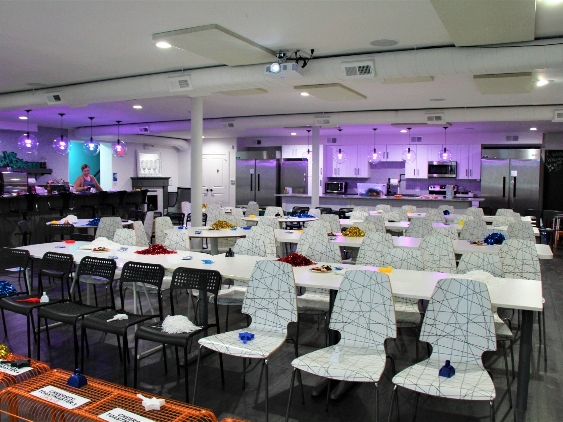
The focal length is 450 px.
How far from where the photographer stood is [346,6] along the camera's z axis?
4.01 meters

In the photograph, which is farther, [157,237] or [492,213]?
[492,213]

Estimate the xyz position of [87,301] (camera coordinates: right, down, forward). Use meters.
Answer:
(-2.28, 1.06, 5.17)

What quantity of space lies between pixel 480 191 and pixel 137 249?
11.3 m

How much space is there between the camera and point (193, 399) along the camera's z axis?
298 centimetres

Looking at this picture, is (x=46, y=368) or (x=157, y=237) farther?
(x=157, y=237)

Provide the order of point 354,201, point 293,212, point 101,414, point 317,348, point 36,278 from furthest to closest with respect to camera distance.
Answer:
point 354,201, point 293,212, point 36,278, point 317,348, point 101,414

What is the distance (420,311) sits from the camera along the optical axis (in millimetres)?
3793

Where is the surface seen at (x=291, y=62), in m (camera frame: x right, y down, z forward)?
(0.13, -1.86, 5.58)

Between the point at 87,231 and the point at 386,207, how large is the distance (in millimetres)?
6365

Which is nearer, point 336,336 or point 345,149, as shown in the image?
point 336,336

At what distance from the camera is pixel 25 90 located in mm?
8202

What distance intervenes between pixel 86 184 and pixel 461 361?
39.7 ft

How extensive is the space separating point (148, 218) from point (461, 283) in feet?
25.5

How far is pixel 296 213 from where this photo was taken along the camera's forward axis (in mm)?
10570

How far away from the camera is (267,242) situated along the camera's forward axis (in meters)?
5.52

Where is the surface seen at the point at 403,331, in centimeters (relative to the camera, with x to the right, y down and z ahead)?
(130, 128, 478)

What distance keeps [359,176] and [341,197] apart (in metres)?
2.22

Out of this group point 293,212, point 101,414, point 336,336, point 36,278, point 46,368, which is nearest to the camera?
point 101,414

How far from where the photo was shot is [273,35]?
489 centimetres

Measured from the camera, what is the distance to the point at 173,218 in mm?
12390

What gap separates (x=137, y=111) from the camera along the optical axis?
10580mm

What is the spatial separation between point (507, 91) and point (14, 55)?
7.00 meters
